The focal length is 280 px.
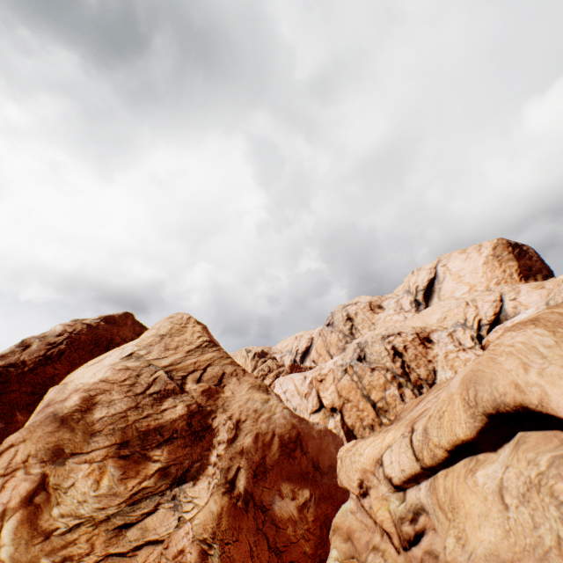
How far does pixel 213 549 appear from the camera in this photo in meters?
17.3

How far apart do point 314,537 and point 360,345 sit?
2997cm

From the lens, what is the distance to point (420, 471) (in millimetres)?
11961

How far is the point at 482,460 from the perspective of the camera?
32.4ft

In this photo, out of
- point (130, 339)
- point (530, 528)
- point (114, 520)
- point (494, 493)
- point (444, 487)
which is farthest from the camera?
point (130, 339)

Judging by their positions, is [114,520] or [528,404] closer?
[528,404]

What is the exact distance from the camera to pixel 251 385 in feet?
91.5

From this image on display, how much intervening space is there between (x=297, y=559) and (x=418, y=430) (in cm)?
1460

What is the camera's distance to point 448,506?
10.3 meters

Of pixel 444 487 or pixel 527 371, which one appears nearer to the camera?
pixel 527 371

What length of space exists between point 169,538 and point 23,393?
32.1 metres

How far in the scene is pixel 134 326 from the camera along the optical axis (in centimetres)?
5262

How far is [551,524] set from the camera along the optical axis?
746 cm

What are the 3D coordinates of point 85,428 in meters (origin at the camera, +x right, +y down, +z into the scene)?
(-14.82, 11.16, 21.31)

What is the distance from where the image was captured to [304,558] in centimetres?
1912

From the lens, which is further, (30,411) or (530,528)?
(30,411)

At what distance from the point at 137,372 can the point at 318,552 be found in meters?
19.8

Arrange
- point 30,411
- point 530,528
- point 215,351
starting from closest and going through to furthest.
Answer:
1. point 530,528
2. point 215,351
3. point 30,411

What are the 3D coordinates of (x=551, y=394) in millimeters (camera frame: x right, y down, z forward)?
(7700, 3228, 8039)

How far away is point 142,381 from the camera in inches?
974

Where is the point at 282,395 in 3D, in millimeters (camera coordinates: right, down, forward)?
(313, 27013, 66750)

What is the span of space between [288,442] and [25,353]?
40.1m

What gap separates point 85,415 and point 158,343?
10.4 meters
